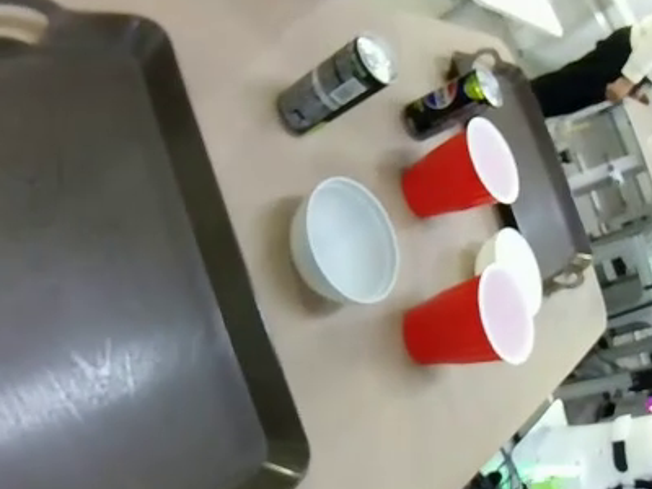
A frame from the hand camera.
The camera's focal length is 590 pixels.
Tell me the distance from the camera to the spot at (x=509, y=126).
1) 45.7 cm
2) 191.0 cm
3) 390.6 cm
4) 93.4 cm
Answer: 4
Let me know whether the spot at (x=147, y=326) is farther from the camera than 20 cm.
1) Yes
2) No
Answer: 1
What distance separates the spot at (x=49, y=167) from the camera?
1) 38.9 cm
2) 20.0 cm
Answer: 1
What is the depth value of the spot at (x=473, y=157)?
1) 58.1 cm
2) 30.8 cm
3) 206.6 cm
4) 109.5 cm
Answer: 1
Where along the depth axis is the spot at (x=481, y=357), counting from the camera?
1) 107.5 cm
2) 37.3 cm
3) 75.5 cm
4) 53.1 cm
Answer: 4
